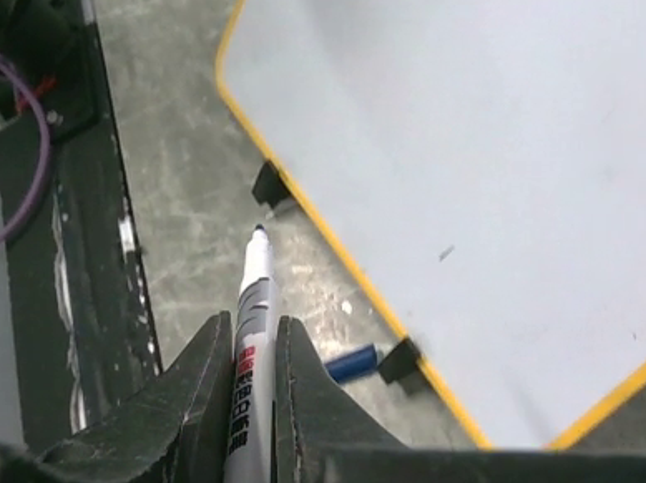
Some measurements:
Q: The surface at [7, 254] is how far from the camera?
A: 51.8 centimetres.
Q: Depth reading at the surface at [412, 195]?
A: 34.7 centimetres.
Q: Is the surface at [553, 367] nearer the camera than the surface at [334, 130], or is it the reverse?
A: The surface at [553, 367].
Q: Less than 20 centimetres from the camera: is that where the surface at [597, 329] is? (Y/N)
A: N.
